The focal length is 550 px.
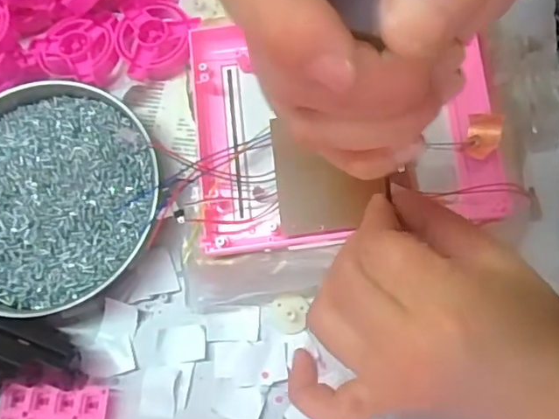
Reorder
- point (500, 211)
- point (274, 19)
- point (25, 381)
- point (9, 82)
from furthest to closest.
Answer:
point (9, 82)
point (25, 381)
point (500, 211)
point (274, 19)

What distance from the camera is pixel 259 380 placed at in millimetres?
313

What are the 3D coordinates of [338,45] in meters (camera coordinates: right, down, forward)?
(0.013, -0.035, 0.118)

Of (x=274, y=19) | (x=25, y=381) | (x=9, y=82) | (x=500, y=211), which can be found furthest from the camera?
(x=9, y=82)

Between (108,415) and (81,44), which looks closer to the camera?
(108,415)

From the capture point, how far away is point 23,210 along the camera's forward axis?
1.111ft

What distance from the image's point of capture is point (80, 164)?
0.34 metres

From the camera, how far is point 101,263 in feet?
1.09

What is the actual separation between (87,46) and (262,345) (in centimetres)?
21.6

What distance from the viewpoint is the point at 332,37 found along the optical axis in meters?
0.12

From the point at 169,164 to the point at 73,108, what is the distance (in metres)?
0.07

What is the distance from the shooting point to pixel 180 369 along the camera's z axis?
32.5 cm

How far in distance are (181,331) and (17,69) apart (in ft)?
0.62

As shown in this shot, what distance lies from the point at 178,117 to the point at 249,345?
5.81 inches

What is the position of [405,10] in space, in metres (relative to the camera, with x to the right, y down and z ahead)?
(0.027, -0.042, 0.114)

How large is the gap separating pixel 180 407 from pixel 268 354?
57 mm

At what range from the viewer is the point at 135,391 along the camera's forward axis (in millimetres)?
326

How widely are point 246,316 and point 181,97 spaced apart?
0.14 m

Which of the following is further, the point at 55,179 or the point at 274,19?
the point at 55,179

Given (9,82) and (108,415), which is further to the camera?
(9,82)

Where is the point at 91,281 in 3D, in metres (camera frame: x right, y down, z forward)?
(-0.105, 0.041, 0.329)

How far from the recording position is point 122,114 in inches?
13.74

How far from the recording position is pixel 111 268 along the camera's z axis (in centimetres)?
33.0
